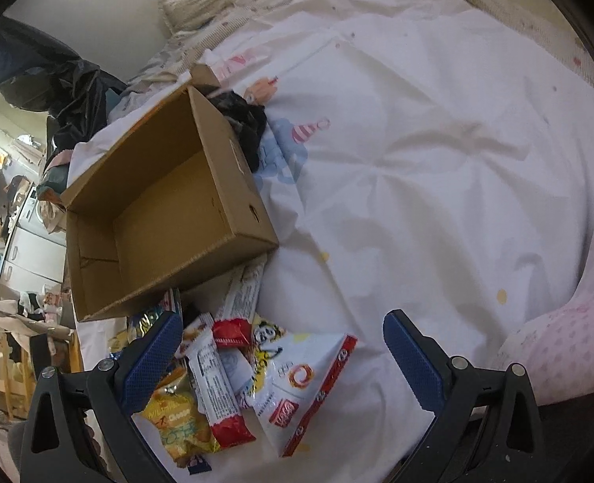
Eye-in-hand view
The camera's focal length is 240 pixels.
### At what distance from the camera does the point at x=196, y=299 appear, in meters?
Approximately 0.26 m.

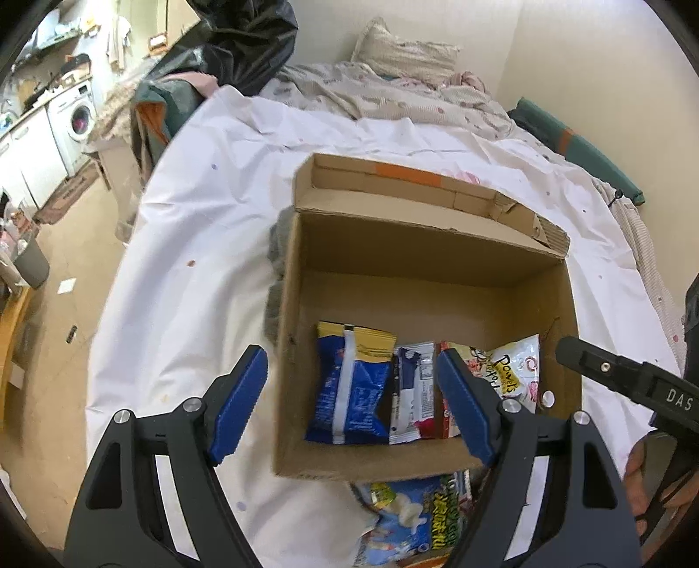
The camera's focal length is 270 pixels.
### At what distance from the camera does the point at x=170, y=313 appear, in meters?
Approximately 0.26 m.

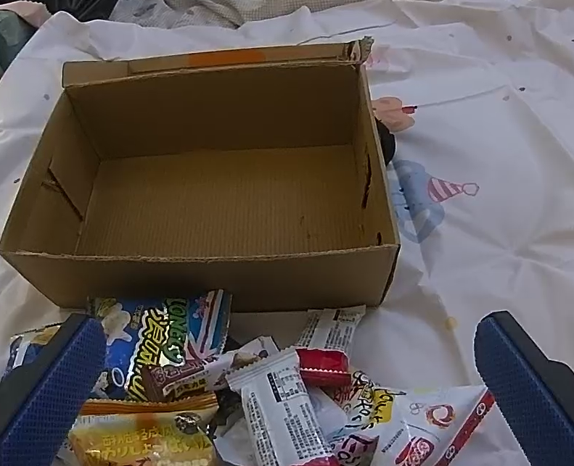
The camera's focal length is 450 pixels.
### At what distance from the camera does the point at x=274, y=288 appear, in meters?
Approximately 0.30 m.

